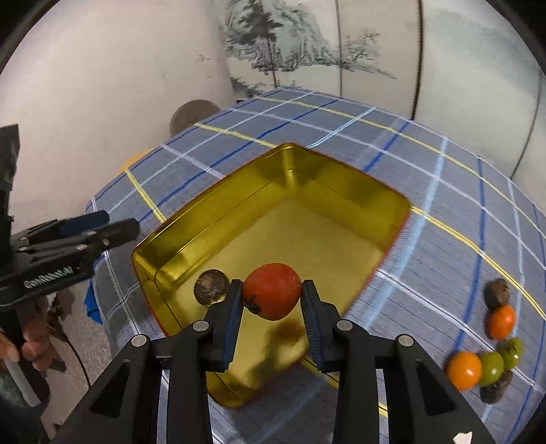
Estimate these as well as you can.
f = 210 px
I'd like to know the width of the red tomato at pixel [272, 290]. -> 1.2 inches.
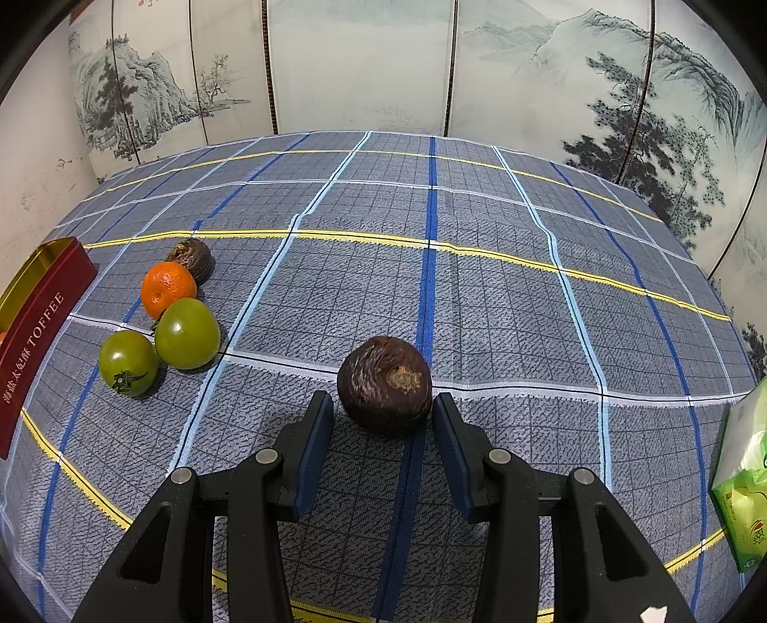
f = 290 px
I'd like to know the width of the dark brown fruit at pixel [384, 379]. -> 1.4 inches.
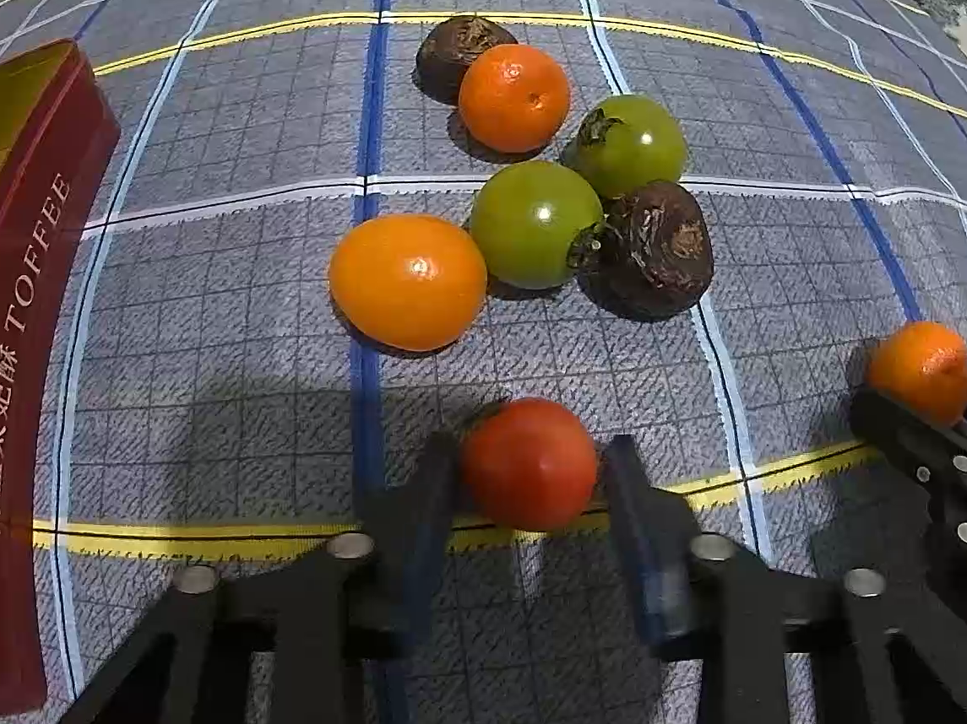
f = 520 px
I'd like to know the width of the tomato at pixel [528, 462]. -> 1.1 inches.
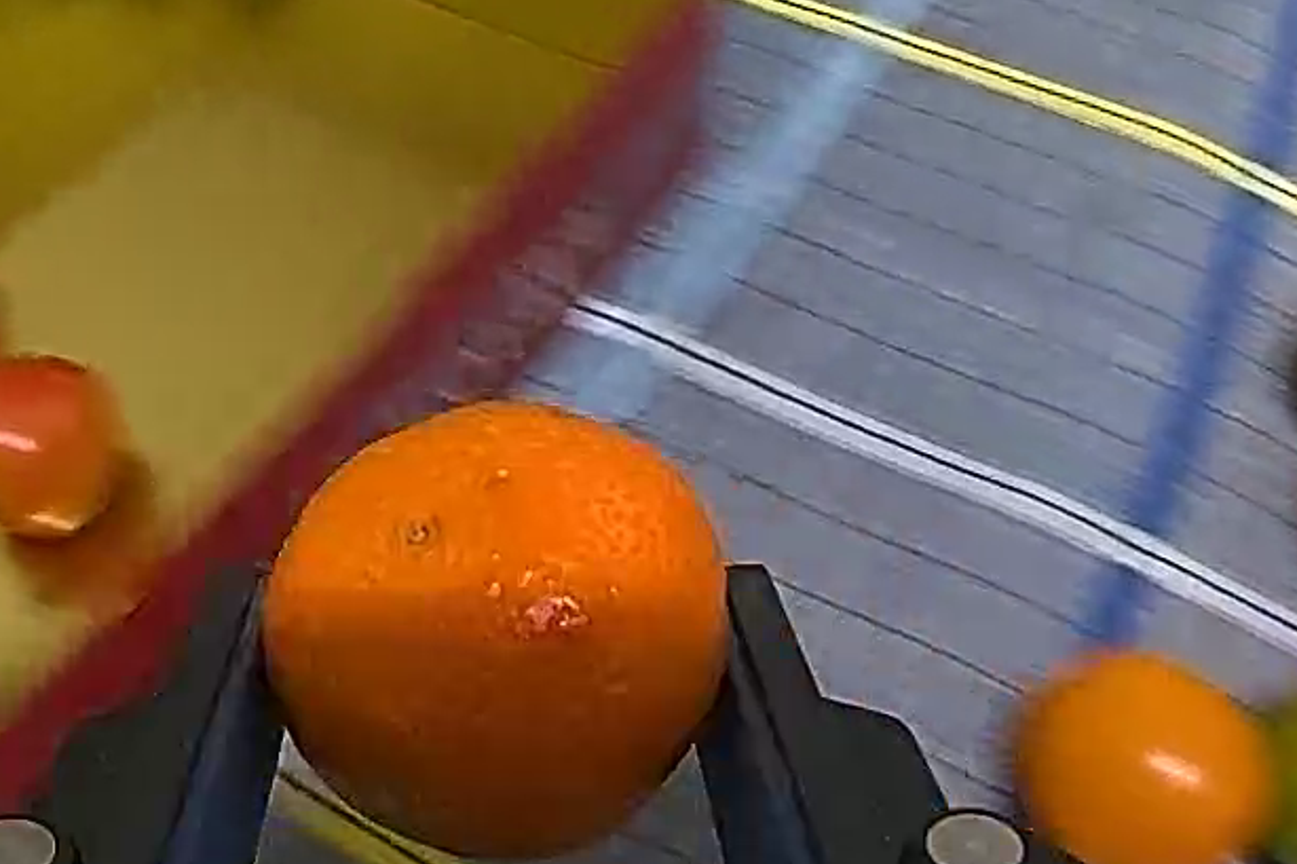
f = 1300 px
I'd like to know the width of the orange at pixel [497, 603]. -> 1.4 inches.
